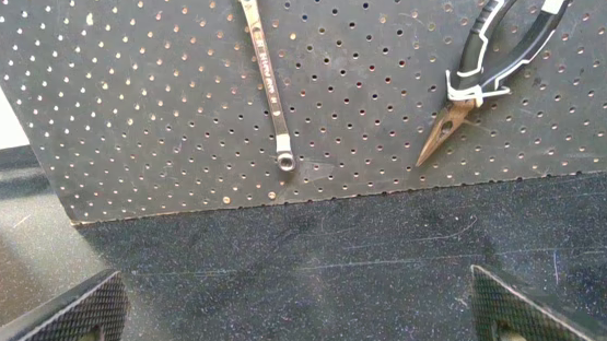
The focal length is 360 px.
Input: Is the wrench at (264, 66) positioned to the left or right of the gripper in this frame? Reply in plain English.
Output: The wrench at (264, 66) is positioned to the gripper's left.
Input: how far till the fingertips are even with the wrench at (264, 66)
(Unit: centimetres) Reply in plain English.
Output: The along-axis distance from the fingertips to the wrench at (264, 66) works out to 24.5 centimetres.
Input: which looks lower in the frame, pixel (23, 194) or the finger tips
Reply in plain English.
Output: In the frame, the finger tips appear lower than pixel (23, 194).
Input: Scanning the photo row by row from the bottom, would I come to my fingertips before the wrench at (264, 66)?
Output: Yes.
